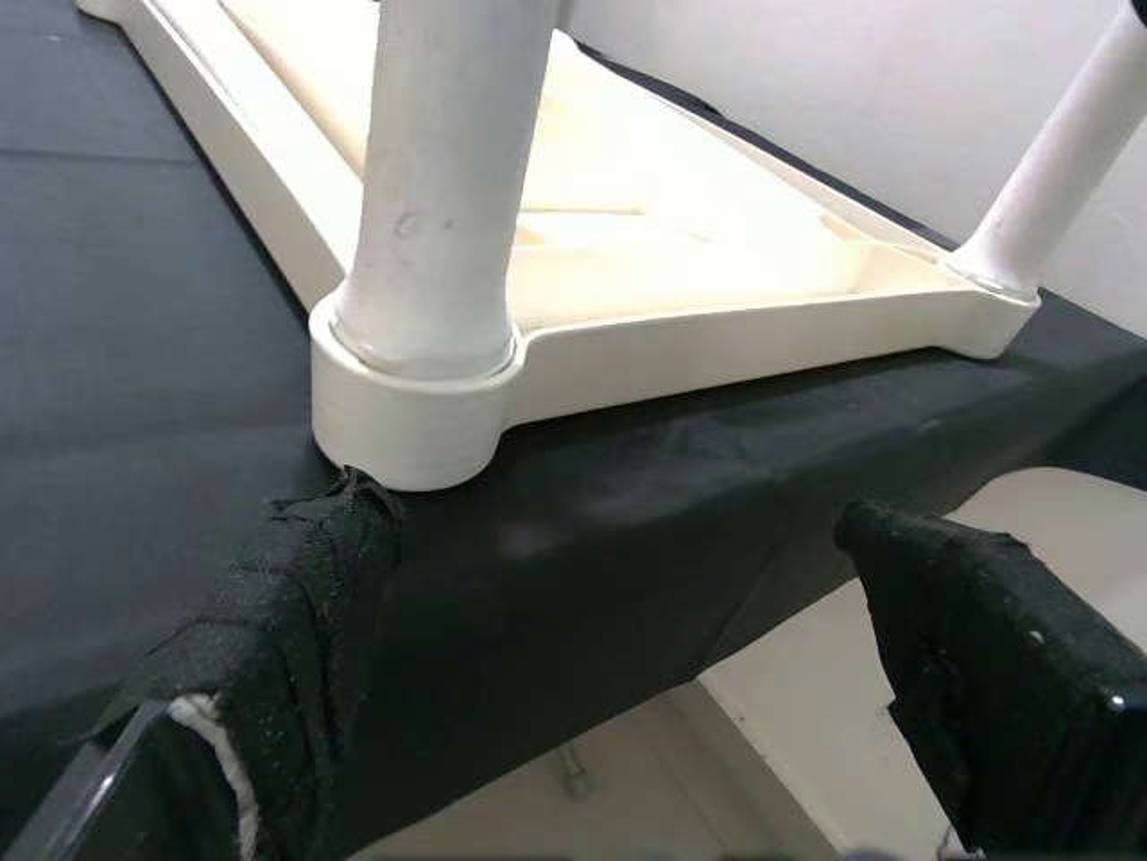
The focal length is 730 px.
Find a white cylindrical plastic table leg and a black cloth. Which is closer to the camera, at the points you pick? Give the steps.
White cylindrical plastic table leg: at (1097, 117), depth ≈ 32.5 cm
Black cloth: at (631, 542), depth ≈ 19.3 cm
Compare the depths: 19.3 < 32.5
Closer to the camera: black cloth
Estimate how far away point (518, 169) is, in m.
0.15
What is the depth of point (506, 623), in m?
0.17
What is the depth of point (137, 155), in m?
0.28
